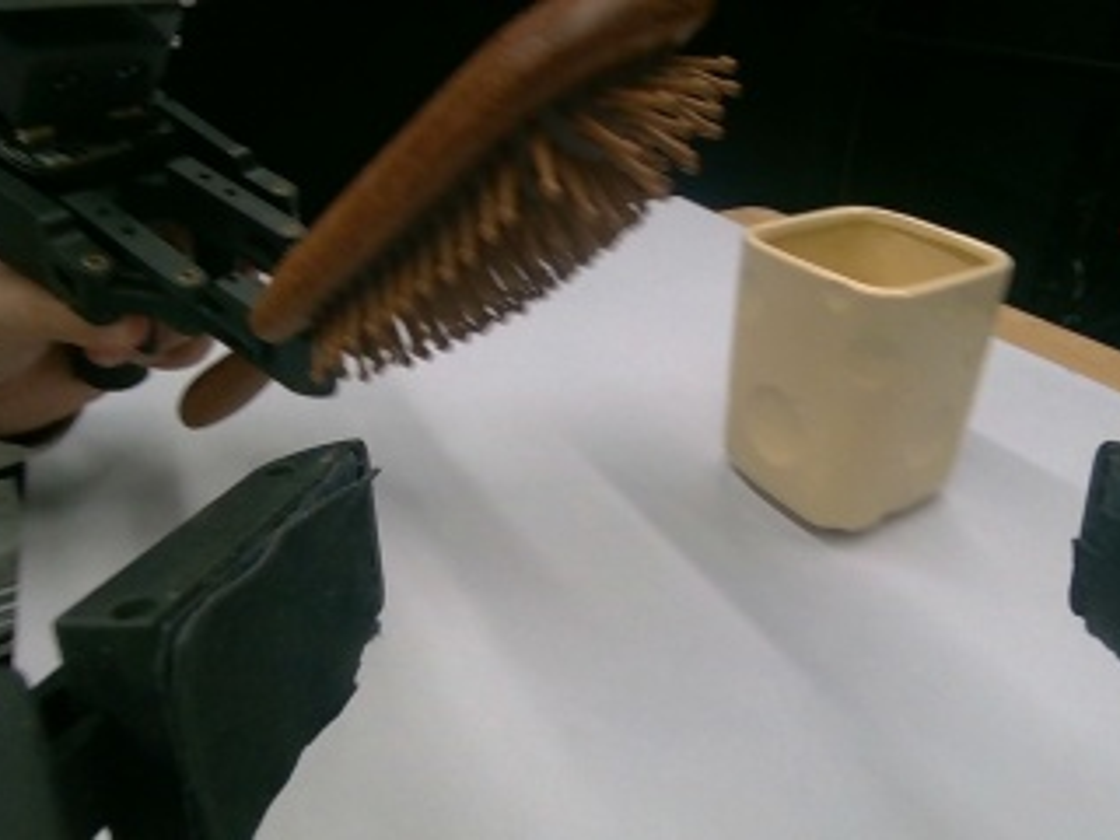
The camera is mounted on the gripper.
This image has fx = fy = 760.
### In the real world, how wide is the cup?
Roughly 3.8 in

### Compute the norm of the vector from the brown hairbrush at <516, 180> to the white table sheet at <670, 670>.
Roughly 6.5 in

### Is the brown hairbrush or is the white table sheet the farther one from the camera?
The white table sheet

